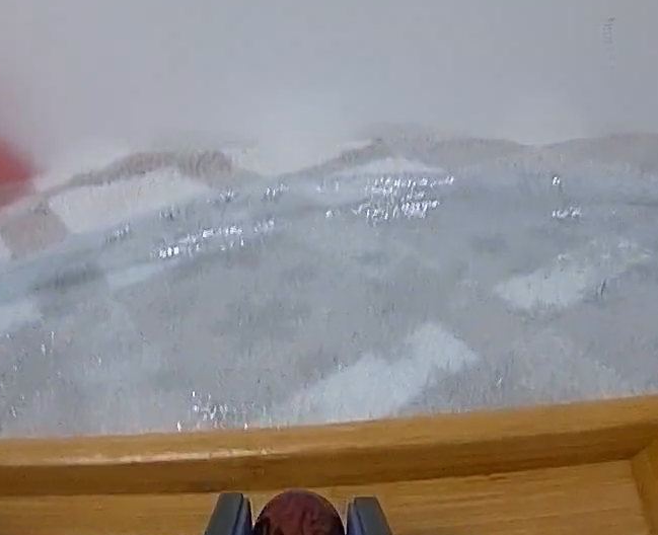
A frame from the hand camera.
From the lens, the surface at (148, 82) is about 53.4 cm away.
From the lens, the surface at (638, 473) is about 20.2 cm away.
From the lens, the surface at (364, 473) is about 21.4 cm away.
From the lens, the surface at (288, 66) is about 52.3 cm away.
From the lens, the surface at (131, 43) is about 51.8 cm away.
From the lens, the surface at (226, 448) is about 21.5 cm away.
